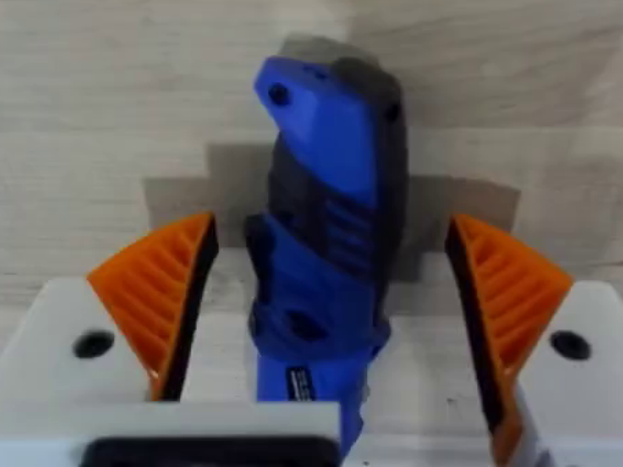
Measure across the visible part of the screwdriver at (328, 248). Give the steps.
Physical size ≈ 5.9 cm
Edge pixels: (246, 244), (396, 253)
Size in pixels = √((396 - 246)² + (253 - 244)²) = 150 px
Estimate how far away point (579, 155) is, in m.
0.19
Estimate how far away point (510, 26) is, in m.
0.17
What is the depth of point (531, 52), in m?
0.17
